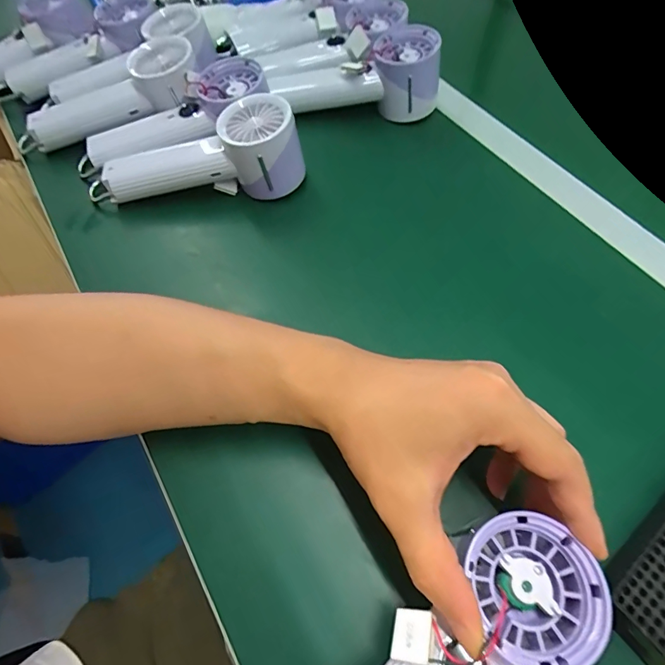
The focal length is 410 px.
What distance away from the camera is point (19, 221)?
439mm

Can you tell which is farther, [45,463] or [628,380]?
[45,463]

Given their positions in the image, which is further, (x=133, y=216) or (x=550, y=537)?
(x=133, y=216)

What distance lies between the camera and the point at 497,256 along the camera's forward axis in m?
0.452

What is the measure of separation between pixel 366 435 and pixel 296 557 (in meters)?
0.110

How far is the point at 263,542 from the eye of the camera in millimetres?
254

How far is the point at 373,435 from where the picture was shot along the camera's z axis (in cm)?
19.6

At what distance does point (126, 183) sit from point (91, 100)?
0.117 metres

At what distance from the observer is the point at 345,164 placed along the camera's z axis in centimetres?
40.7

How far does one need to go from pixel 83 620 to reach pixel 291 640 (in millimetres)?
247

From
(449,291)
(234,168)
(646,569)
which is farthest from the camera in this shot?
(449,291)

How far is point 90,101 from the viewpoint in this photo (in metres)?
0.402

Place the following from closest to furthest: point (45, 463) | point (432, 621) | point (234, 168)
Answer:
1. point (432, 621)
2. point (234, 168)
3. point (45, 463)

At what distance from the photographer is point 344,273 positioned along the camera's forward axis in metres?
0.422

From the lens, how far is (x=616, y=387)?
406 millimetres

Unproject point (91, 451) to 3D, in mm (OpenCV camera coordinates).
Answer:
(-482, 238, 822)

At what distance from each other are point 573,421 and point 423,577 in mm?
324

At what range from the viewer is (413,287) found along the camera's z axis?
1.489 ft

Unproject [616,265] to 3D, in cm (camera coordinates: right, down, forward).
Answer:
(28.2, -6.6, 41.0)

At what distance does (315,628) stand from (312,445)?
0.102 metres

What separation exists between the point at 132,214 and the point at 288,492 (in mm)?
290

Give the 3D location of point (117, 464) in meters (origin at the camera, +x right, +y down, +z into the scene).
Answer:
(-0.447, 0.275, 0.856)

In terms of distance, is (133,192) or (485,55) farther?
(485,55)
